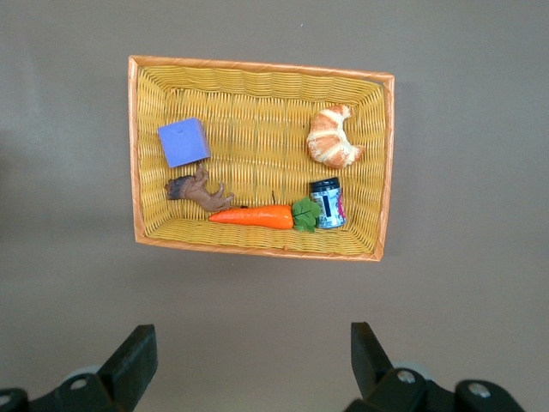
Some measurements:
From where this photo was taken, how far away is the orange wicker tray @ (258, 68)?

48 cm

